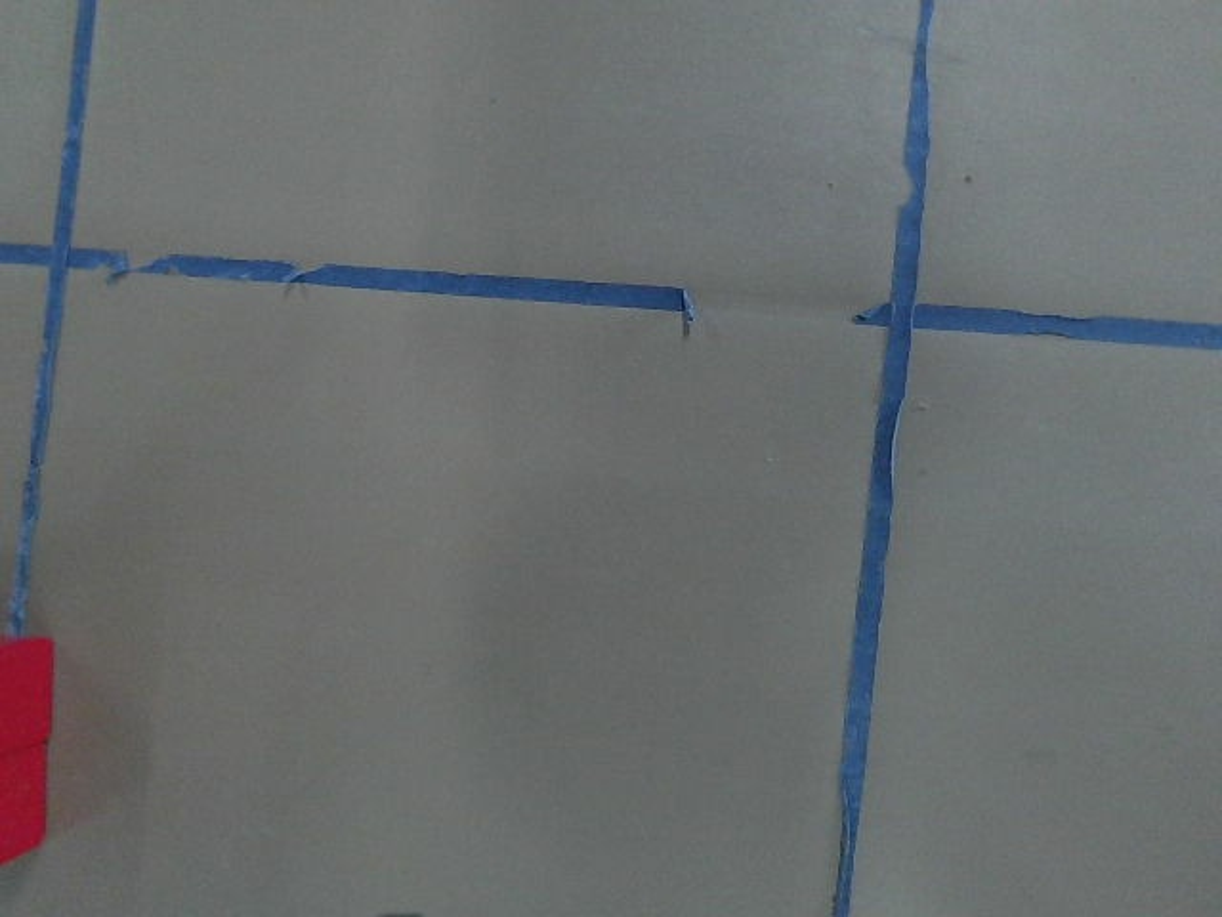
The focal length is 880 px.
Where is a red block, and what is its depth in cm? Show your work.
Location: (27, 660)
Opposite edges: (26, 639), (26, 851)
Size in the image = 851 − 639 = 212 px
Real size ≈ 9.9 cm
Distance = focal length × real size / size in the image = 880 × 9.9 / 212 = 41.1 cm
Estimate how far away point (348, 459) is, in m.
0.402
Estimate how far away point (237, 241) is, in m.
0.414
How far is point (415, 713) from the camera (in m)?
0.392
